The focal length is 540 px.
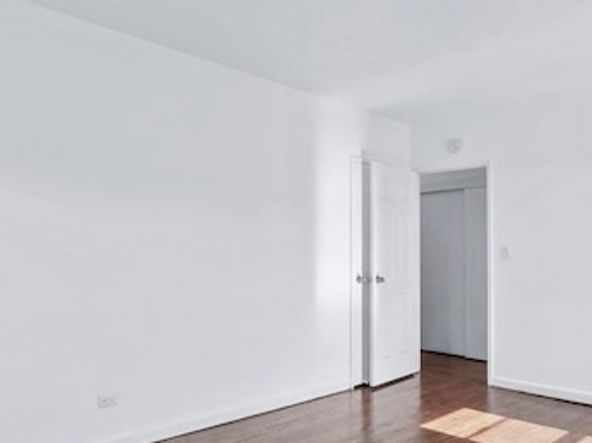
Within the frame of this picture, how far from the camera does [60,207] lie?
3.35m

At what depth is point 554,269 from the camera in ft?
15.6

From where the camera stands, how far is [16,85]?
128 inches

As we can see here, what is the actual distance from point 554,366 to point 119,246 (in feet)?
12.4

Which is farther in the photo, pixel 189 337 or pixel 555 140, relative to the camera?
pixel 555 140

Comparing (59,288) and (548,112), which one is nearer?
(59,288)

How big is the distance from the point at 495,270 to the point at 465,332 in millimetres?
1872

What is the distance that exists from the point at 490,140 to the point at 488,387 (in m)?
2.38

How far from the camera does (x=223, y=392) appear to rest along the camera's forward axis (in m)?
4.06

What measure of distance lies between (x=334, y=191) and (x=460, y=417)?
2247 mm

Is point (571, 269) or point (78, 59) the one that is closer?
point (78, 59)

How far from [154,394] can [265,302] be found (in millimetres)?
1161

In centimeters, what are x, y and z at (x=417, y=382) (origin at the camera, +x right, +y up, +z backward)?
(124, -163, -532)

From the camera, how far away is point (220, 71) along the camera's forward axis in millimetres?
4223

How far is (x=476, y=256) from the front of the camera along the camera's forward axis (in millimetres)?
6693

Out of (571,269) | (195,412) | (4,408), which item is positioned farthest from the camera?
(571,269)

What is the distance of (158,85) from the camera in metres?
3.86

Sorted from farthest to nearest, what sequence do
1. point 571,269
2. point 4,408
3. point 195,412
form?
point 571,269 > point 195,412 > point 4,408

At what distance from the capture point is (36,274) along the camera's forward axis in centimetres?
323

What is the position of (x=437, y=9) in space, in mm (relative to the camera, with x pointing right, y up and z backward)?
(821, 1206, -3204)

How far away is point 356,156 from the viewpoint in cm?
528

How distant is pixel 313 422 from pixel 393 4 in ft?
9.59

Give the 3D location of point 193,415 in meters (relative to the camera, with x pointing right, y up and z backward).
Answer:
(-0.73, -1.41, -3.86)
